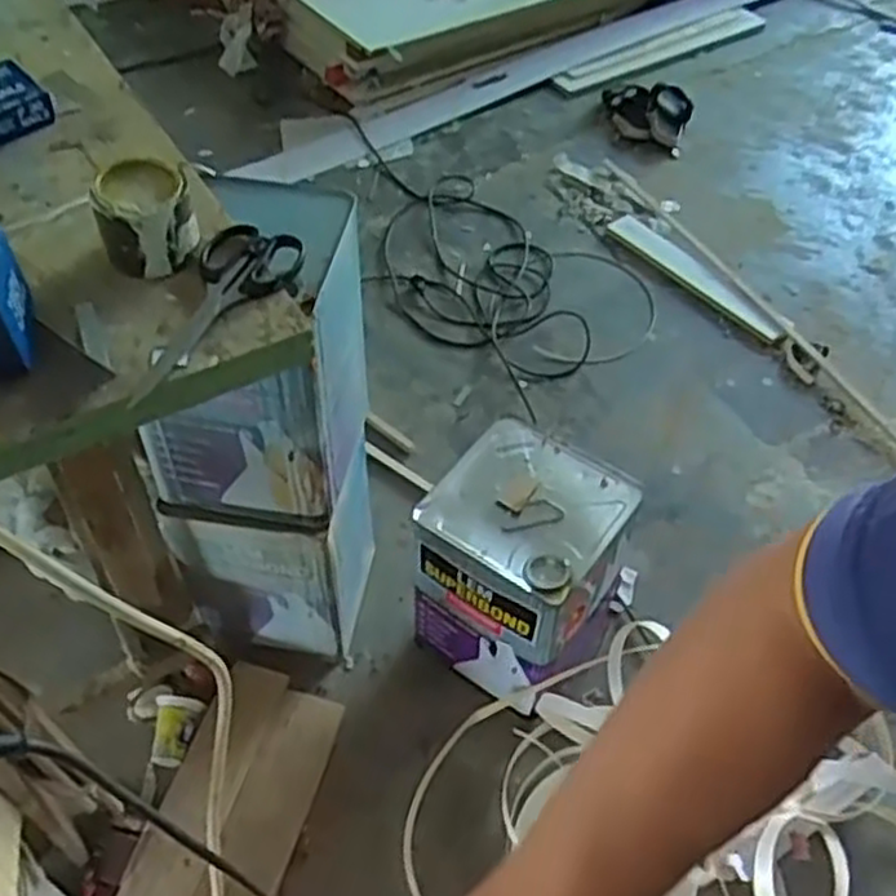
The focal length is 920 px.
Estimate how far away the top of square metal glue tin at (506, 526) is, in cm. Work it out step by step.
Edge pixels: (456, 462), (602, 556)
True span ~ 23.1 cm
Apparent span = sqrt((602 - 456)**2 + (556 - 462)**2) = 174 px
Distance from the camera = focal length * true span / apparent span = 920 * 23.1 / 174 = 122.1 cm
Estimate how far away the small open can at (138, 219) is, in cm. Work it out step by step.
Edge pixels: (144, 158), (145, 279)
True span ~ 9.4 cm
Apparent span = sqrt((145 - 144)**2 + (279 - 158)**2) = 121 px
Distance from the camera = focal length * true span / apparent span = 920 * 9.4 / 121 = 71.5 cm
